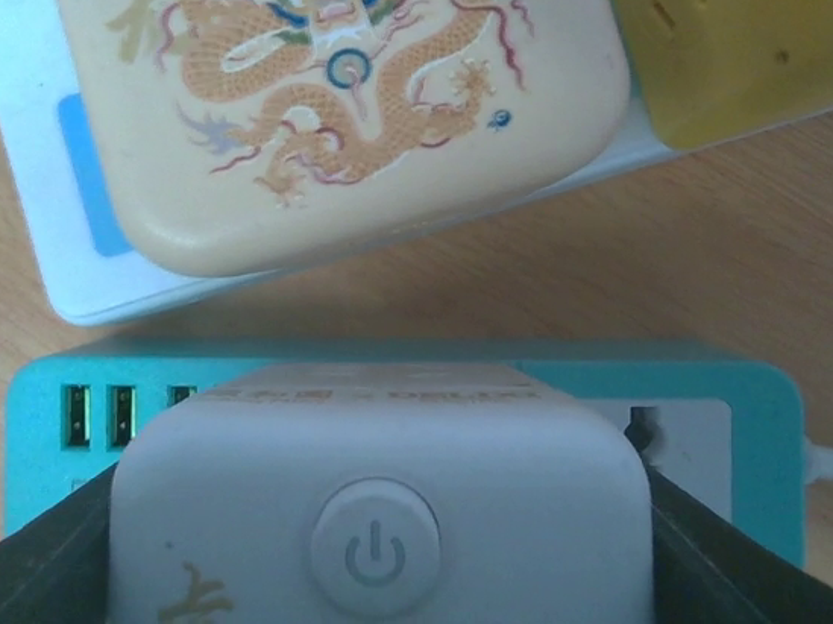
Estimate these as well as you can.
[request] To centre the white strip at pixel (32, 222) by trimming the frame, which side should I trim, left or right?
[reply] right
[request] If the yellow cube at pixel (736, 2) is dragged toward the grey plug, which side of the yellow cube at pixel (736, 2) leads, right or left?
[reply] left
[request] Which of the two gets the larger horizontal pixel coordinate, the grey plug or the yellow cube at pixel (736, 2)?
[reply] the yellow cube
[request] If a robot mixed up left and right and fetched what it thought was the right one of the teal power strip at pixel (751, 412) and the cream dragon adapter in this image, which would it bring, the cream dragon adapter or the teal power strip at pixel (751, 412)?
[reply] the cream dragon adapter
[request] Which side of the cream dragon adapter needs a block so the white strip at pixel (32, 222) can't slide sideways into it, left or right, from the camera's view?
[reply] left
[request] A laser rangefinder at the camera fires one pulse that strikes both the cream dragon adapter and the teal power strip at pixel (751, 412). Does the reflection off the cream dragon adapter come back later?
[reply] no
